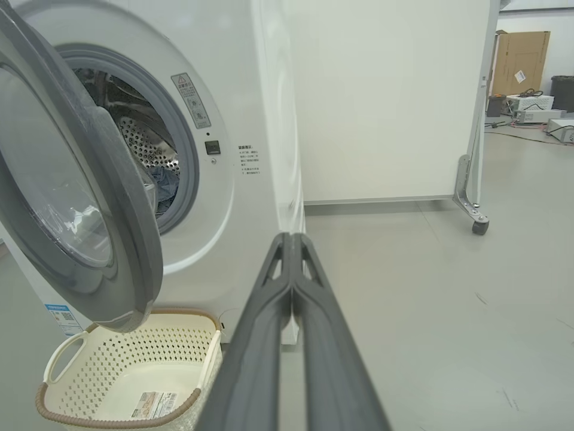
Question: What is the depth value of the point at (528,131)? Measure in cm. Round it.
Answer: Looks like 196 centimetres.

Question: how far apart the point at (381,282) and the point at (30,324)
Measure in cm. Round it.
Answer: Around 97 centimetres, point to point.

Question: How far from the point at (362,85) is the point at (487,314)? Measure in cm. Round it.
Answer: They're about 71 centimetres apart.

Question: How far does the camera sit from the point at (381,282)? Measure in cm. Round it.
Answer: Looks like 80 centimetres.

